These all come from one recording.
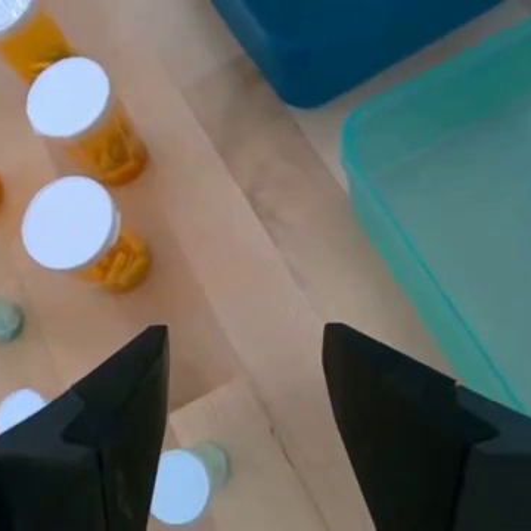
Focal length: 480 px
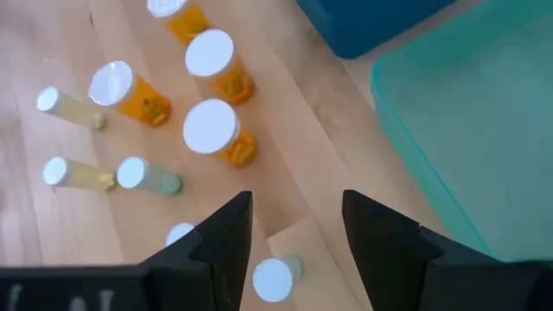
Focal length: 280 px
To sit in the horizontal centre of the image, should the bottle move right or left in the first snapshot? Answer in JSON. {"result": "right"}
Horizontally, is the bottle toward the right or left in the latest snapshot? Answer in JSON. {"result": "left"}
